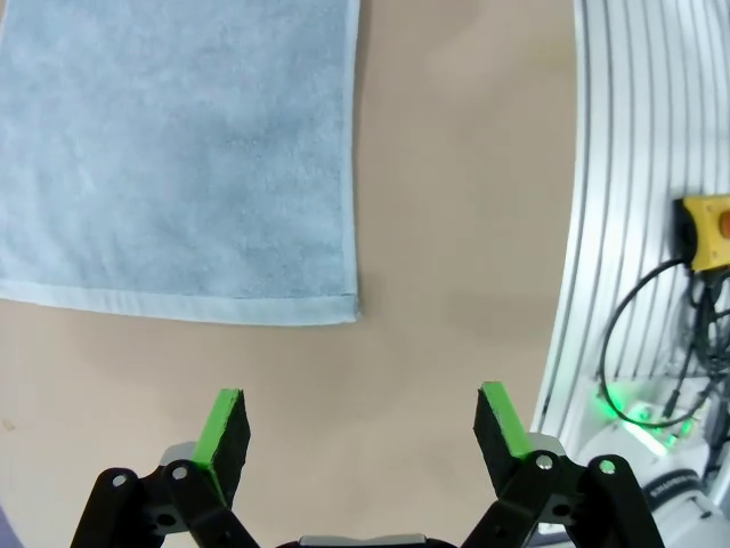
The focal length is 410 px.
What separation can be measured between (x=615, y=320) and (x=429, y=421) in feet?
0.879

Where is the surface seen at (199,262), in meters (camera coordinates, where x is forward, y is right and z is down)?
(0.258, -0.108, -0.013)

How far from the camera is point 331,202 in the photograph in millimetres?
248

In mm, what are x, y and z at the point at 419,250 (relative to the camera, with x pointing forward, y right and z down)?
(254, 35, -19)

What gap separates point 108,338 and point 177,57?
8.22 inches

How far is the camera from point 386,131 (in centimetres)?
24.0

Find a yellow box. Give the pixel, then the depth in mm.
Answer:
[707,234], 323 mm

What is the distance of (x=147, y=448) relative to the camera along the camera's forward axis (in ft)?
0.957

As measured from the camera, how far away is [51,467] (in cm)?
30.5

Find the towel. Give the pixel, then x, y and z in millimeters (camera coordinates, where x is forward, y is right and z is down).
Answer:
(171, 148), at (242, -125, -87)

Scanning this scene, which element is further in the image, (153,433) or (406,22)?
(153,433)

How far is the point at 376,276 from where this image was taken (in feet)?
0.848

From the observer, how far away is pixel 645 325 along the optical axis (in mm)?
404

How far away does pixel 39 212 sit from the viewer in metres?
0.251

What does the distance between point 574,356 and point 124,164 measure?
1.520 feet

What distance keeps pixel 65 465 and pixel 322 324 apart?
30.9 cm

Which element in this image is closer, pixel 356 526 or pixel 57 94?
pixel 57 94

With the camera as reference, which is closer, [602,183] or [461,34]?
[461,34]

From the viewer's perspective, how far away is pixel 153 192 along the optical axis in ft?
0.815
